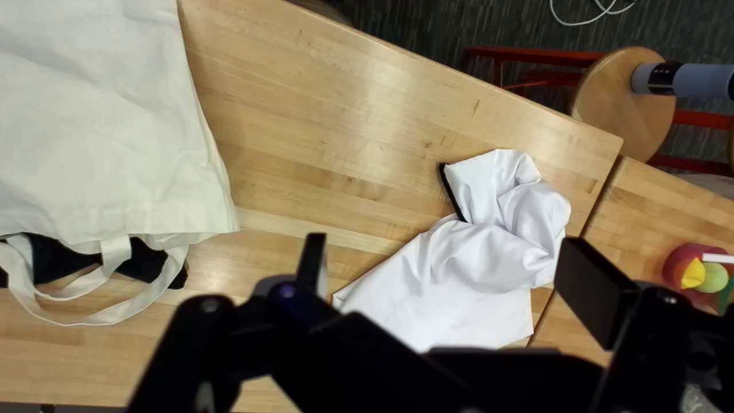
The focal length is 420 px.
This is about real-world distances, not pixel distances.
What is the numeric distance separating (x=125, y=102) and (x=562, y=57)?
1198 millimetres

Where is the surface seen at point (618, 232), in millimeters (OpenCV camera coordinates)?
(478, 50, 801)

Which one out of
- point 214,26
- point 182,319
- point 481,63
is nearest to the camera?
point 182,319

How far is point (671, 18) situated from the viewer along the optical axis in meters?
1.929

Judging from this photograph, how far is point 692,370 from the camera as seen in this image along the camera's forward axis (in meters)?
0.114

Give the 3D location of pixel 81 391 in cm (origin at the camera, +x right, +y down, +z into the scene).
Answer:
(-38.3, 24.7, 56.2)

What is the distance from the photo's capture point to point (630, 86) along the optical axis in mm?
1101

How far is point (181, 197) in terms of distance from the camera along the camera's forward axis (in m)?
0.393

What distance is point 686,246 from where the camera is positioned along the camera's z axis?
0.847 meters

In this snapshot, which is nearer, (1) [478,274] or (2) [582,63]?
(1) [478,274]

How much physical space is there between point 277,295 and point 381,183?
0.489m

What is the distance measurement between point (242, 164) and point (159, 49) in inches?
6.43

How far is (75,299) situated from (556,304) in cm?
77.6

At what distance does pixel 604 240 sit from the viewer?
0.796 metres

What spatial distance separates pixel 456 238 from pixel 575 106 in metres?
0.668

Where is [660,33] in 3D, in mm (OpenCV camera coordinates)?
(1353, -798, 1941)

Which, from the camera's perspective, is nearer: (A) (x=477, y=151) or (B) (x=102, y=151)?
(B) (x=102, y=151)

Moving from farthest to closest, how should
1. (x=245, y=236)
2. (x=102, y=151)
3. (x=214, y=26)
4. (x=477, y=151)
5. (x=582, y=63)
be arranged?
(x=582, y=63) > (x=477, y=151) > (x=245, y=236) > (x=214, y=26) > (x=102, y=151)

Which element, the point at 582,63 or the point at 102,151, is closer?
the point at 102,151

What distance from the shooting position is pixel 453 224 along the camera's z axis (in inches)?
24.96

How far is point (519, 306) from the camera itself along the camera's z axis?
2.445 ft

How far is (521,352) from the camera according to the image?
0.098m

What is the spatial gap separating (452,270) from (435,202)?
0.110 m
